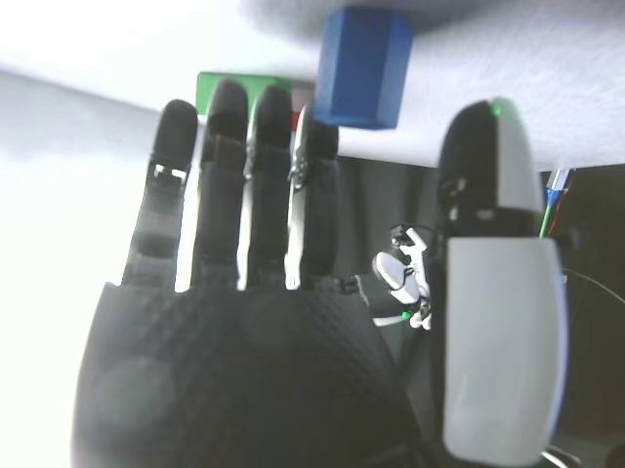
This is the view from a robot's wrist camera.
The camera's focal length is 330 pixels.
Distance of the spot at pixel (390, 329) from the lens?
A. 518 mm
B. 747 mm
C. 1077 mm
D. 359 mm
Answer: C
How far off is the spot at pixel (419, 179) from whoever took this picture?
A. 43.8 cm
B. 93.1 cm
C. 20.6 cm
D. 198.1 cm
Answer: B
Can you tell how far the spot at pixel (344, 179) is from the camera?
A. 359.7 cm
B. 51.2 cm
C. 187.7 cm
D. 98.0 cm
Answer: D
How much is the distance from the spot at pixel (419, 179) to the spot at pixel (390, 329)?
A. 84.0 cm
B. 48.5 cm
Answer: B
